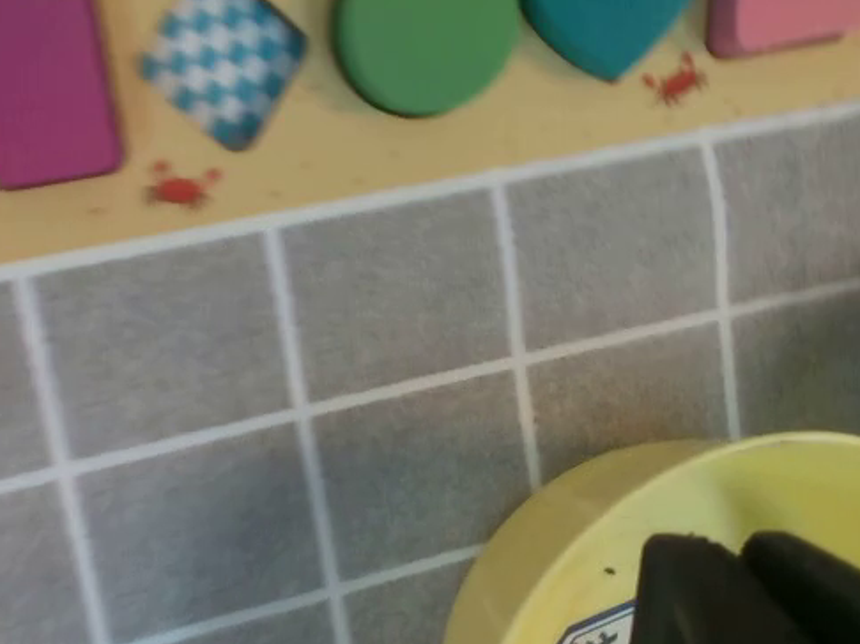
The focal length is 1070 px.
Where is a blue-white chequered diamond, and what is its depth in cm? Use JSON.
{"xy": [223, 50], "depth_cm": 19.6}
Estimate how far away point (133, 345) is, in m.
0.204
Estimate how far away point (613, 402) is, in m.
0.229
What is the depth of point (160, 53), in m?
0.194
